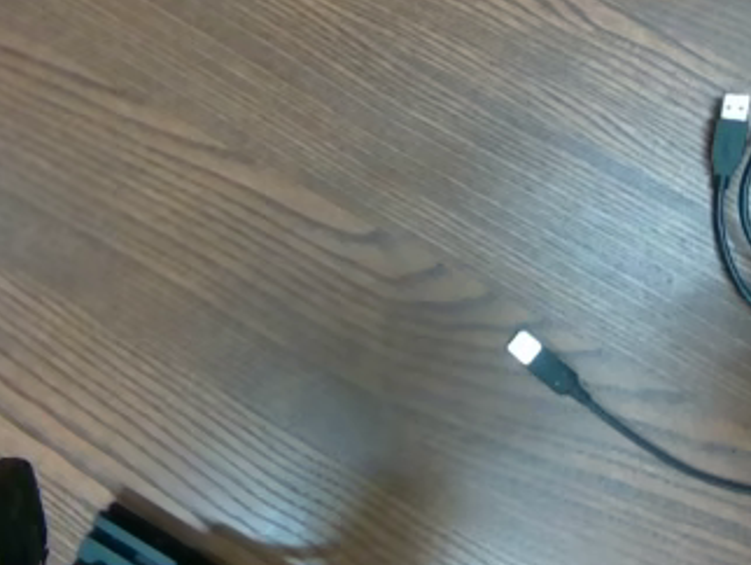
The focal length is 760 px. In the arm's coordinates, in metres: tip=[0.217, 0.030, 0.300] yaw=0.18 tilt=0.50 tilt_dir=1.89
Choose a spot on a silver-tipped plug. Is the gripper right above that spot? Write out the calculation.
Silver-tipped plug: at (525, 351)
Where the gripper would land: (460, 321)
Offset right in the image ≈ 0.034 m
Offset up in the image ≈ -0.015 m
Image right, in the arm's axes = (cos(yaw), sin(yaw)) = (cos(0.18), sin(0.18)) = (0.984, 0.179)
Image up, in the arm's axes = (-sin(yaw), cos(yaw)) = (-0.179, 0.984)
Move = offset right × image right + offset up × image up = 0.034 × (0.984, 0.179) + (-0.015) × (-0.179, 0.984) = (0.036, -0.009) m
Goal = tip + move = (0.217, 0.030) + (0.036, -0.009) = (0.253, 0.021) m
Length of the move = √(0.036² + (-0.009)²) = 0.037 m
Lined up (within 0.02 m)? 0.037 ≥ 0.02, so no
